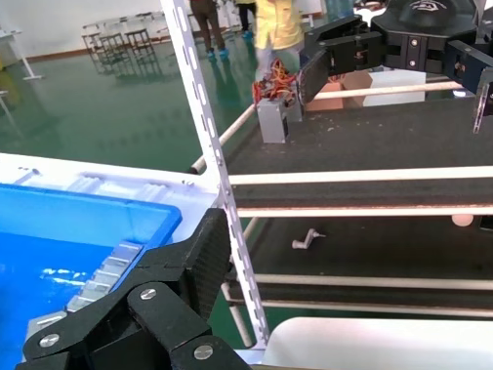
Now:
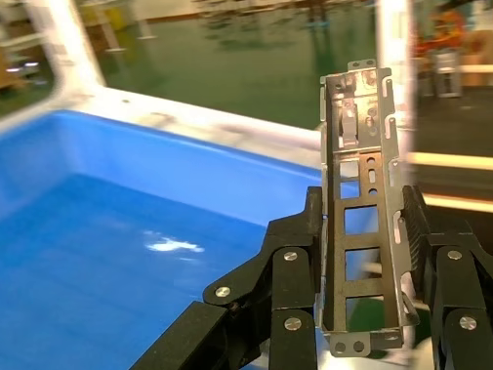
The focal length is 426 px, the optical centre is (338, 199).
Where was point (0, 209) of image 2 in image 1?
out of view
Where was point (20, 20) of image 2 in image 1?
out of view
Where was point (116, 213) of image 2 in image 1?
out of view
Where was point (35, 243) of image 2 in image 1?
out of view
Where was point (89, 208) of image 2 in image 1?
out of view
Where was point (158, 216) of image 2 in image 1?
[20, 250]
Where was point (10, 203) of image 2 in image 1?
out of view
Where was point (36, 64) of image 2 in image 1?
out of view
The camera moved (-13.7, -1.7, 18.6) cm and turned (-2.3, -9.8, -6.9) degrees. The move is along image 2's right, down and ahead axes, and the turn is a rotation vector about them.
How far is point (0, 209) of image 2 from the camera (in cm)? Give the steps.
Same point in image 1: out of view, so can't triangulate
Depth by eye ≈ 40.4 cm
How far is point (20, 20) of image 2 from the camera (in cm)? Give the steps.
Same point in image 1: out of view, so can't triangulate
Depth by eye ≈ 438.2 cm
